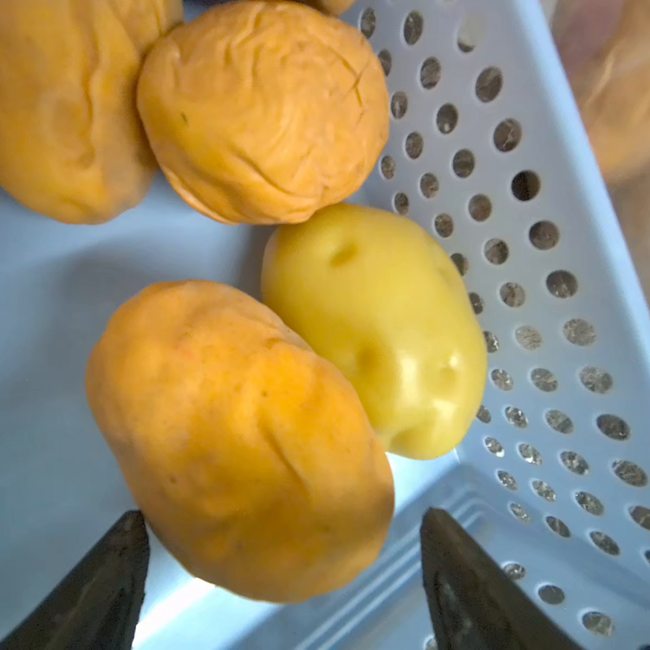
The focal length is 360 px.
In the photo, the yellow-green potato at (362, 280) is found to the right of the gripper.
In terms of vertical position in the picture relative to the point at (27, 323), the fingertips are further down.
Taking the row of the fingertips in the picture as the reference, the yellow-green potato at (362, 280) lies above it.
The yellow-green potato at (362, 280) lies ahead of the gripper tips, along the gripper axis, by 1.5 in.
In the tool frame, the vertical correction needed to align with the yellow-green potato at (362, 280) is 2.0 in up.
